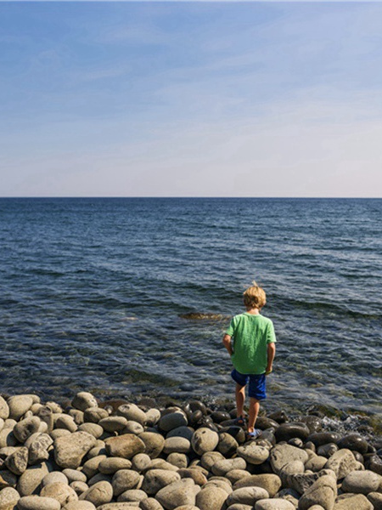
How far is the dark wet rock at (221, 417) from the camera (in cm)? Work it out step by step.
Edge pixels: (210, 417), (230, 417)
True size: about 34.6 cm
Size in pixels = 230 - 210 = 20 px
Focal length: about 430 px
Depth = focal length * true size / size in pixels = 430 * 34.6 / 20 = 743.9 cm
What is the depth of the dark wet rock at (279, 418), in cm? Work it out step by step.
Edge pixels: (268, 417), (288, 417)
True size: about 35.7 cm
Size in pixels = 288 - 268 = 20 px
Depth = focal length * true size / size in pixels = 430 * 35.7 / 20 = 767.6 cm
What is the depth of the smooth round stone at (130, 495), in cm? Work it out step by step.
Edge pixels: (117, 496), (148, 496)
True size: about 37.0 cm
Size in pixels = 148 - 117 = 31 px
Depth = focal length * true size / size in pixels = 430 * 37.0 / 31 = 513.2 cm
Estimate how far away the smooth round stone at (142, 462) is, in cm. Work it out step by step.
Edge pixels: (131, 462), (151, 462)
True size: about 28.1 cm
Size in pixels = 151 - 131 = 20 px
Depth = focal length * true size / size in pixels = 430 * 28.1 / 20 = 604.1 cm
